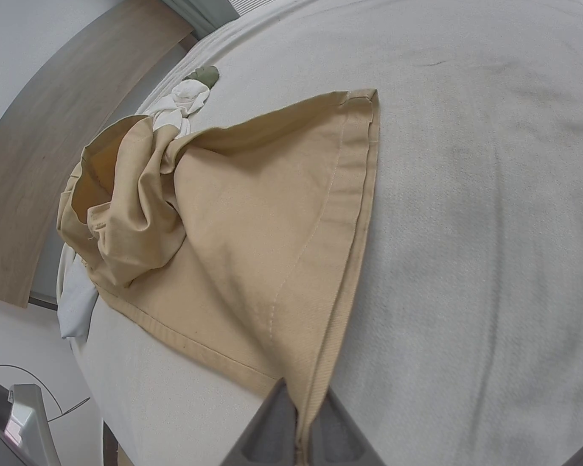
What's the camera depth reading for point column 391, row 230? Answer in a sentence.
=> The camera is separated from point column 391, row 230 by 4.4 inches.
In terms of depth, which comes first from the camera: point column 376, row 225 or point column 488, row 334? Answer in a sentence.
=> Point column 376, row 225 and point column 488, row 334 differ in depth, and the closer of them is point column 488, row 334.
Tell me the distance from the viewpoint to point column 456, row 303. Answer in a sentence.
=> From the lens, point column 456, row 303 is about 3.2 inches away.
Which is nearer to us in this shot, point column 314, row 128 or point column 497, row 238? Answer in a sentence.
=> Looking at point column 314, row 128 and point column 497, row 238, what sits nearer the lens is point column 497, row 238.
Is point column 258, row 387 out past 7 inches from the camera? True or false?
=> False.
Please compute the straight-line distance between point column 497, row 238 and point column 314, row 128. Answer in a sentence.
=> distance from point column 497, row 238 to point column 314, row 128 is roughly 5.4 inches
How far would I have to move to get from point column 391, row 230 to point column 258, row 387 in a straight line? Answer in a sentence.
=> Taking depth into account, point column 391, row 230 and point column 258, row 387 are 4.5 inches apart.
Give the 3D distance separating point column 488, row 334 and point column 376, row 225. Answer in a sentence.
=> A straight line from point column 488, row 334 to point column 376, row 225 would be 3.1 inches long.
